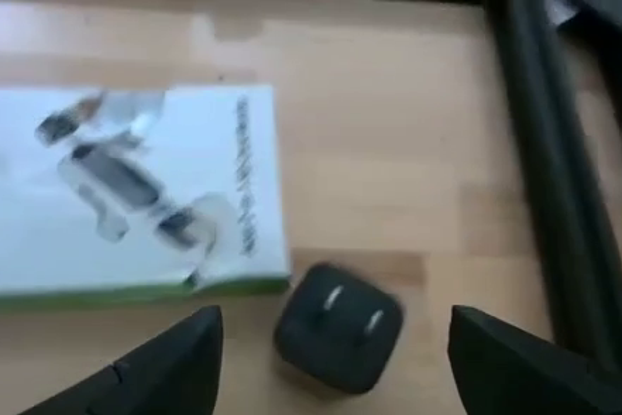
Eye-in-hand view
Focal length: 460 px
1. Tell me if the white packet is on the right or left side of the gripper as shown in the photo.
Left
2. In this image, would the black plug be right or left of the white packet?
Right
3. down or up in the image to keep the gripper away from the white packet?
Down
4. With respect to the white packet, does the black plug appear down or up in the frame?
Down
